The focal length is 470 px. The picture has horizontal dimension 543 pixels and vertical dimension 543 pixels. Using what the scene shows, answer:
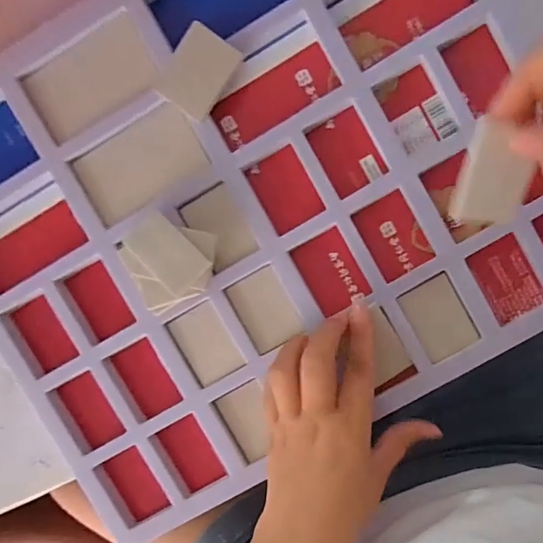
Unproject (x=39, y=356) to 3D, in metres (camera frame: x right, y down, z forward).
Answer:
(-0.169, 0.067, 0.385)

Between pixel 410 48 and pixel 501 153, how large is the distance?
0.128m

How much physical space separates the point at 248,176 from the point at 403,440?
216 mm

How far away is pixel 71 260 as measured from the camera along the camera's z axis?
14.63 inches

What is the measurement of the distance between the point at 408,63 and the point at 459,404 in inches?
10.99

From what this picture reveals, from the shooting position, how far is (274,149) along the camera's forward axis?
0.339 meters

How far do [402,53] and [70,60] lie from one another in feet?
0.739

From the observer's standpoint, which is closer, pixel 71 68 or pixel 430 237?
pixel 430 237

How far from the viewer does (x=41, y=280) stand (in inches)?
14.74

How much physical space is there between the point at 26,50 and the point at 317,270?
0.251 meters

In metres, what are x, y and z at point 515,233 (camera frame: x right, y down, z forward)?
(0.168, -0.027, 0.301)

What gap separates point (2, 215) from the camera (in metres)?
0.393

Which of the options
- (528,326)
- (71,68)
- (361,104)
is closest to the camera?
(528,326)

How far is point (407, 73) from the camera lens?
0.326m

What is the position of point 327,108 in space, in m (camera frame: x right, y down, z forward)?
(0.041, -0.108, 0.331)

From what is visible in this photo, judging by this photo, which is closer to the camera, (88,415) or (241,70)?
(241,70)

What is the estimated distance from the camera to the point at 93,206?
14.50 inches

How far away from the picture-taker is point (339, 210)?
0.324 meters

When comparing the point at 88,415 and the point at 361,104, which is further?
the point at 88,415

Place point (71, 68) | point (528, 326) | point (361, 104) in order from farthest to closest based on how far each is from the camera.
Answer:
1. point (71, 68)
2. point (361, 104)
3. point (528, 326)

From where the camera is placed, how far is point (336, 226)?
32.5 cm

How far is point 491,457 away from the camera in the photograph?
1.235 feet

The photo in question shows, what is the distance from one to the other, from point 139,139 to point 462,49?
24.1cm
